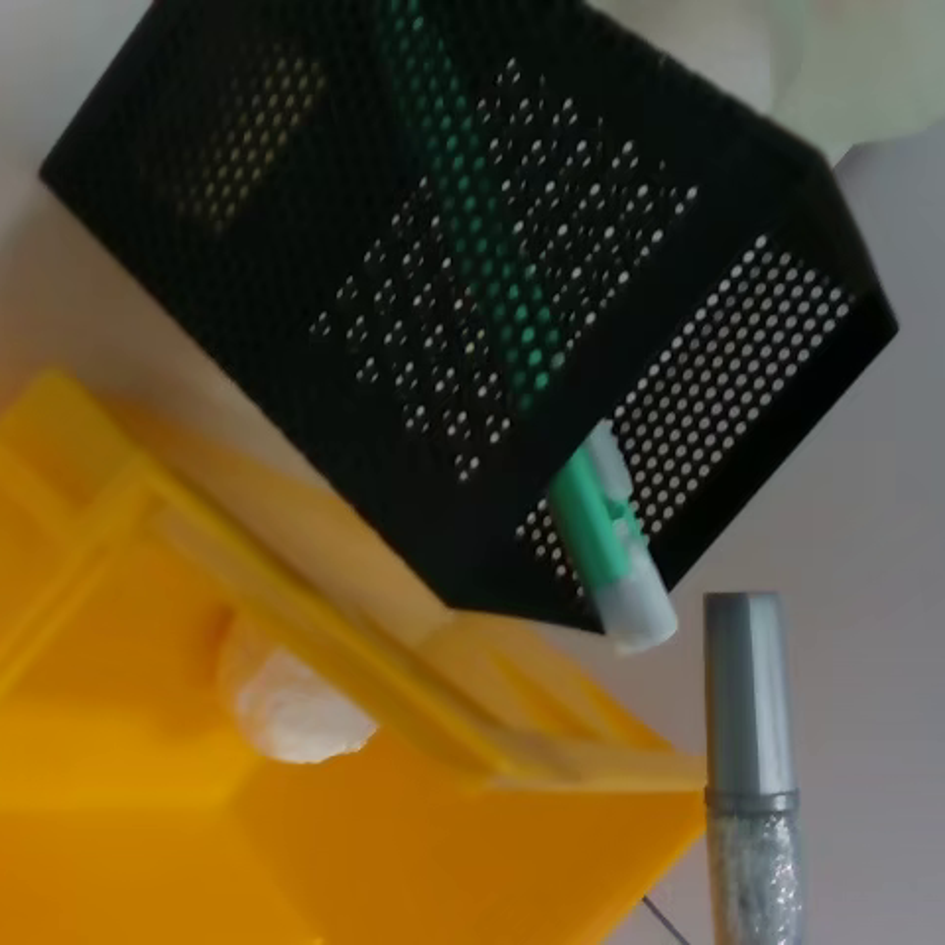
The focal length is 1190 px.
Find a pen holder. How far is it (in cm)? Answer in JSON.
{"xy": [693, 304], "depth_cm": 14.4}
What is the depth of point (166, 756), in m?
0.351
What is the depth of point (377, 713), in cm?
17.9
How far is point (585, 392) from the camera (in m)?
0.149
